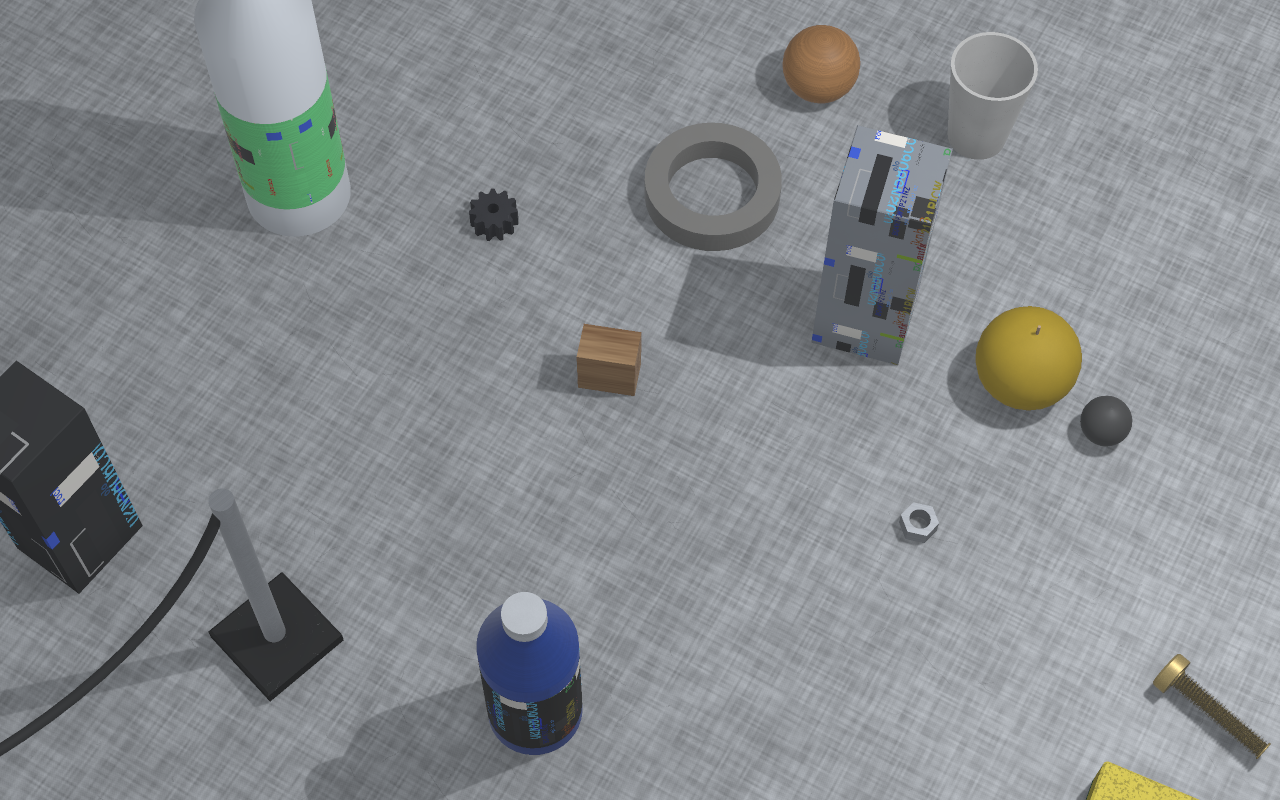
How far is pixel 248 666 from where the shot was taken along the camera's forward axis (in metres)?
1.463

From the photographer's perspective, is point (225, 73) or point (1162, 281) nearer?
point (225, 73)

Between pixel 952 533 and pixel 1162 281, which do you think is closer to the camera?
pixel 952 533

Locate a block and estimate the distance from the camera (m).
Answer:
[609,359], 1.552 m

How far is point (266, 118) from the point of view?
1.523 metres

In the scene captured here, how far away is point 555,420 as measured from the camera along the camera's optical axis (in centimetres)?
158.1

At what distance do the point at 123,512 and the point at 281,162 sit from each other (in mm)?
301

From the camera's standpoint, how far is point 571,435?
1575 millimetres

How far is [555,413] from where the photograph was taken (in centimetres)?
158.4

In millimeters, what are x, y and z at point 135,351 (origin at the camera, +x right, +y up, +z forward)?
(-408, 39, 1610)

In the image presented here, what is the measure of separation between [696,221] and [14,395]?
568 mm

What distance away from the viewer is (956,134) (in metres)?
1.689

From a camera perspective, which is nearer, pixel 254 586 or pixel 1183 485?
pixel 254 586

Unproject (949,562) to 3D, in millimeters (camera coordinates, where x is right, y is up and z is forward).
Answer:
(237, -124, 1523)

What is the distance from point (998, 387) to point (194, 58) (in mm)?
760

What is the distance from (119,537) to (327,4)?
1.792 ft

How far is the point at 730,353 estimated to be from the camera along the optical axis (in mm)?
1612

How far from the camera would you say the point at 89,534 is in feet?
4.824
